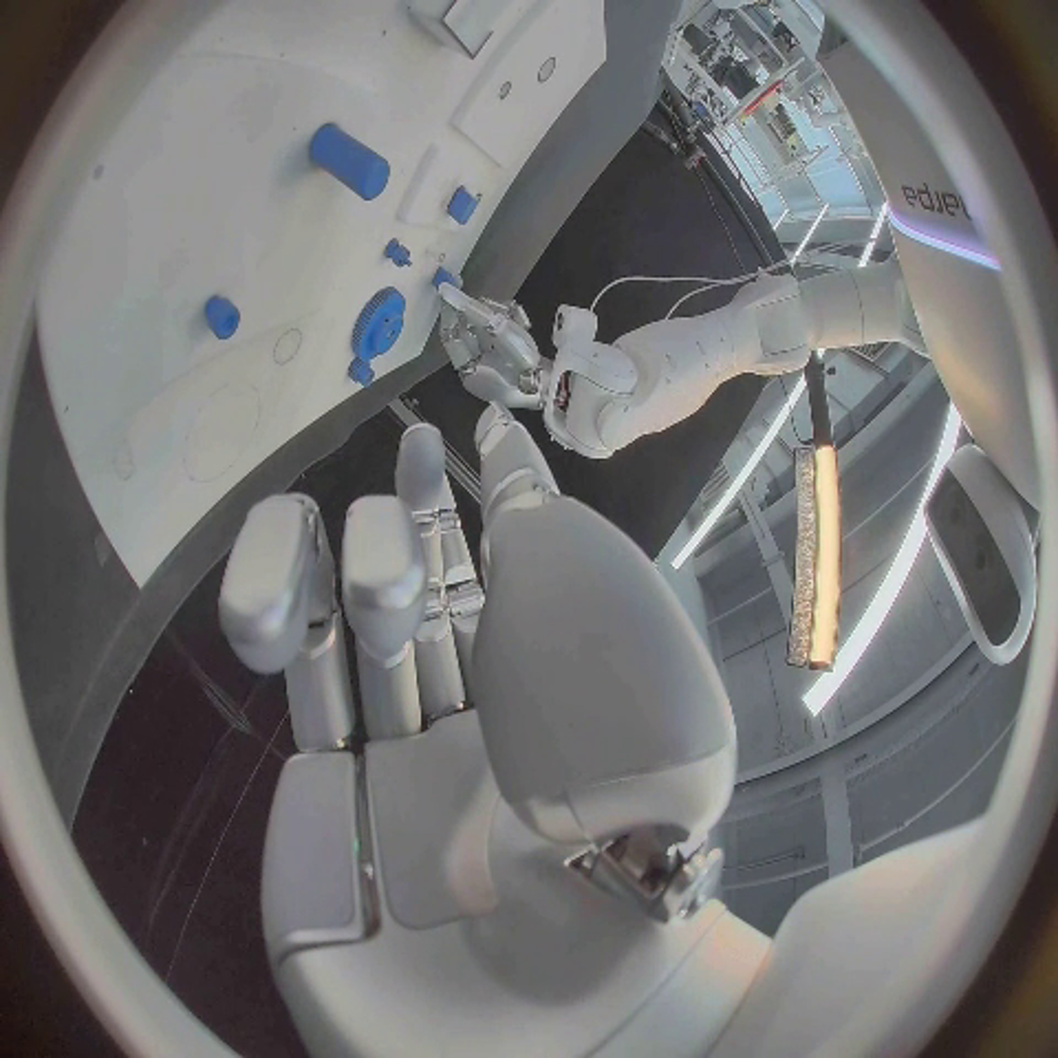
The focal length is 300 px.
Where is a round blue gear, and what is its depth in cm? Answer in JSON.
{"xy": [380, 320], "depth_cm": 22.6}
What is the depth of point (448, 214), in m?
0.212
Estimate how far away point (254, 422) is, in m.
0.165
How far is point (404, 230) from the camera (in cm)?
18.7
